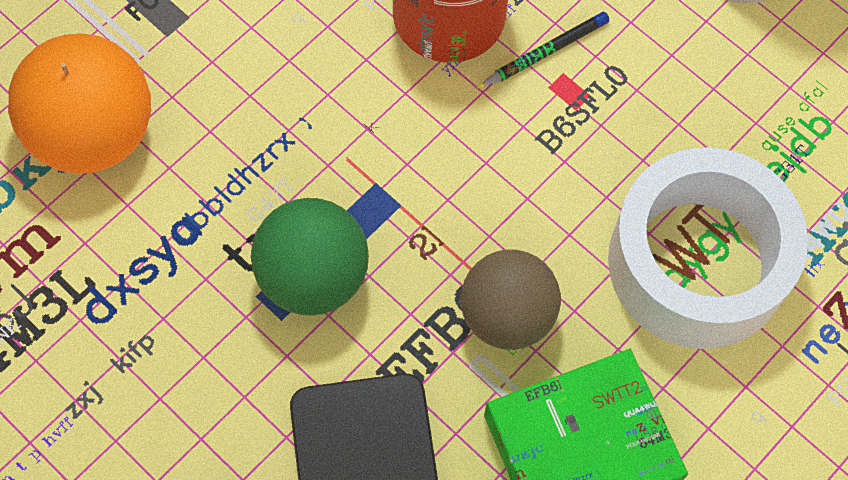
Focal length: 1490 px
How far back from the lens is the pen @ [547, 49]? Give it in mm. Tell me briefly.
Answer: Approximately 923 millimeters.
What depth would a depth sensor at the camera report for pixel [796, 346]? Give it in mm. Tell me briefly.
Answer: 864 millimeters or so.
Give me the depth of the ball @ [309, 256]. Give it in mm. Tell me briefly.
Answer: 810 millimeters from the camera.
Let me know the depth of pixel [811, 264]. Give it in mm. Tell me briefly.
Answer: Depth: 883 millimeters.
